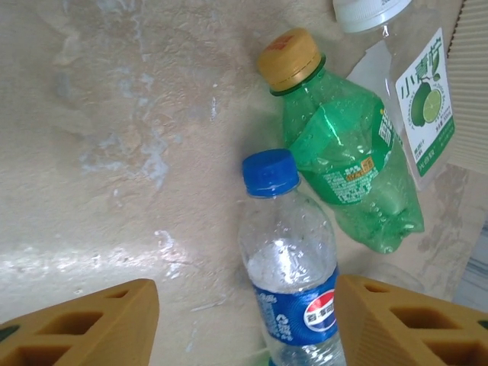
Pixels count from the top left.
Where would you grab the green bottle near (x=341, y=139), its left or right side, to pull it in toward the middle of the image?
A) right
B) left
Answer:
B
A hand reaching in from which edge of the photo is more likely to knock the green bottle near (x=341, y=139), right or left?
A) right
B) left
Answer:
A
